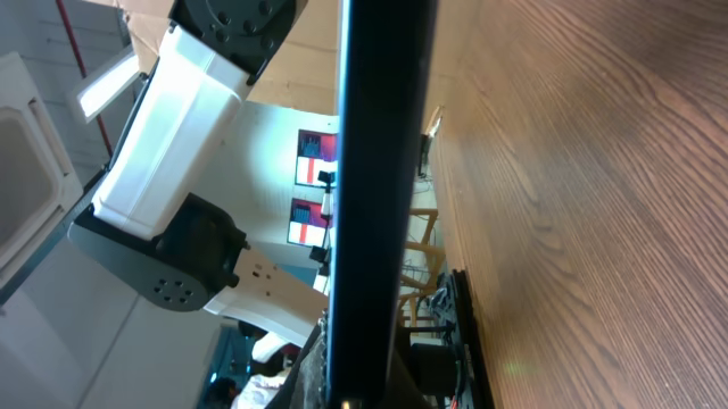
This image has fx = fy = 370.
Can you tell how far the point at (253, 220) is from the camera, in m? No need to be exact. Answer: 4.3 metres
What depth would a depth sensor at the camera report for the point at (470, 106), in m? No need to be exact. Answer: 0.7 metres
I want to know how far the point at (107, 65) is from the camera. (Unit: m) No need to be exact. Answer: 2.8 metres
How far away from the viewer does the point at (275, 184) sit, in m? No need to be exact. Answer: 4.1 metres
